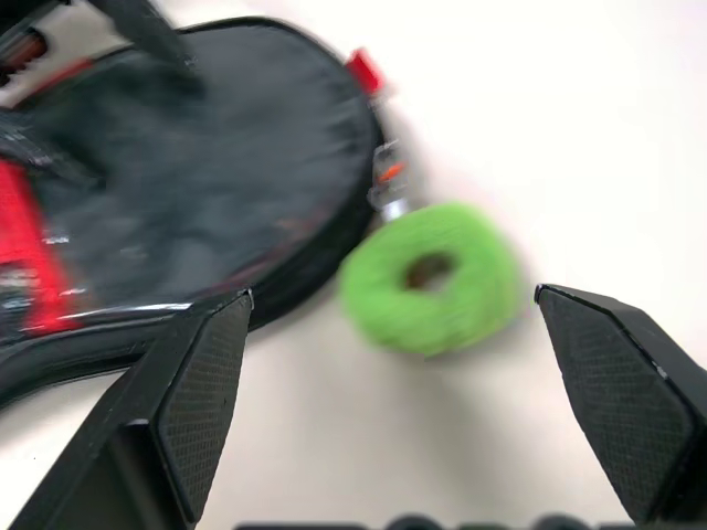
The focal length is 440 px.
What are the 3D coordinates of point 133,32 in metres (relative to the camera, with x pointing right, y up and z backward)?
(-0.098, 0.106, -0.197)

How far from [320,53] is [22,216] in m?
0.15

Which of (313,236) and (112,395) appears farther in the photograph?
(313,236)

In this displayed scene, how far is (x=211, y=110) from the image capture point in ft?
0.67

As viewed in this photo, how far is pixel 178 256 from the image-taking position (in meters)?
0.17

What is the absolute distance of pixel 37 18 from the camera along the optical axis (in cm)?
19.2

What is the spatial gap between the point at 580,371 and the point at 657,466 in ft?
0.07

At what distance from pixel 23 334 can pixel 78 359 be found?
22mm

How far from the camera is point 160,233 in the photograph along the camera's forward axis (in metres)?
0.17

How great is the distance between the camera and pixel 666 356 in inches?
2.61

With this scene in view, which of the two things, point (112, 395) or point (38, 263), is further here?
point (38, 263)

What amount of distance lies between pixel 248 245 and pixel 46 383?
0.09 m

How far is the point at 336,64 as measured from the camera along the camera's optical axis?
0.21 m

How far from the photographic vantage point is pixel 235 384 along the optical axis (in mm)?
92

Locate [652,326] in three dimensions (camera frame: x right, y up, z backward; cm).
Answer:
(5.2, -1.1, -7.3)

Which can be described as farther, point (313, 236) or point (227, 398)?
point (313, 236)

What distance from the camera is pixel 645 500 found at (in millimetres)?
66

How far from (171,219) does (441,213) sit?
0.11 m

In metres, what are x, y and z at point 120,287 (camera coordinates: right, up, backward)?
(-0.085, -0.009, -0.163)

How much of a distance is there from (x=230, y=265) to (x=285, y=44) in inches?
5.05

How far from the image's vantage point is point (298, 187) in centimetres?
18.0
